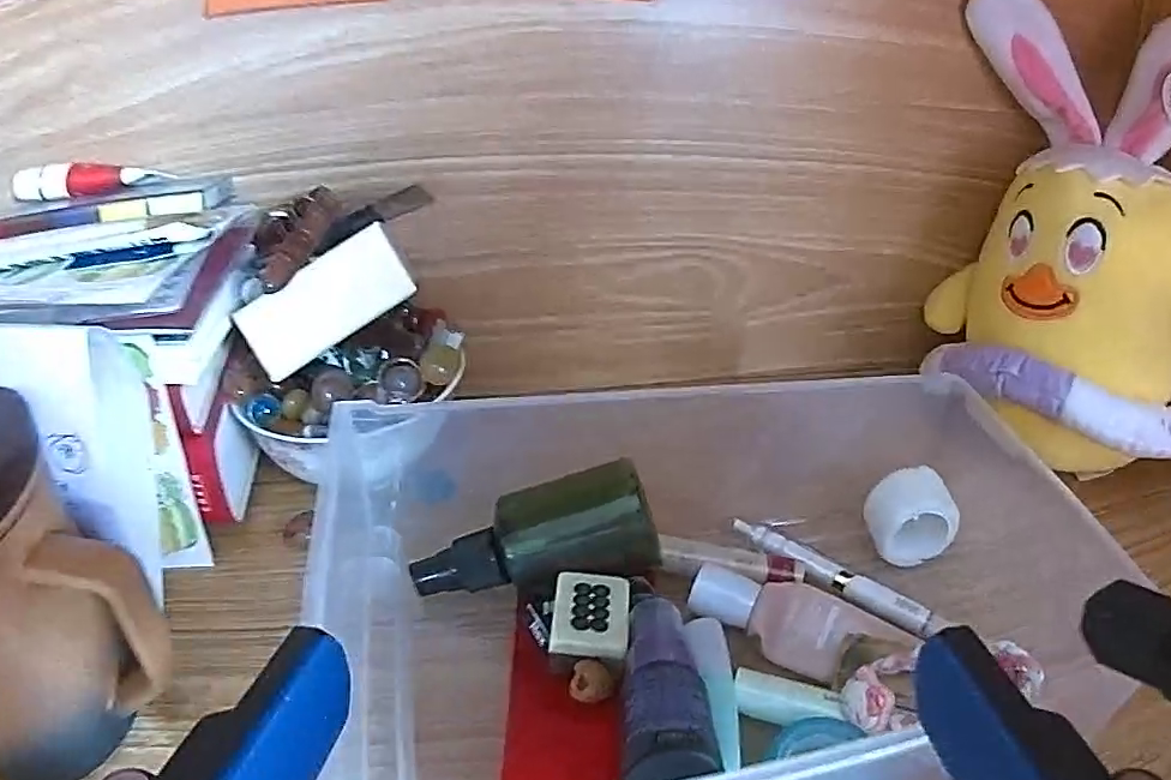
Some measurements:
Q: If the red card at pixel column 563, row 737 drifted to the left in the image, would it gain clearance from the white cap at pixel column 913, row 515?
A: Yes
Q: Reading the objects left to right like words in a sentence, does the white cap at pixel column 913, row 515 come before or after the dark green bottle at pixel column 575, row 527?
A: After
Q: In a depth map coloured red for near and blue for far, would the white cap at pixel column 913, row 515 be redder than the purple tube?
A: No
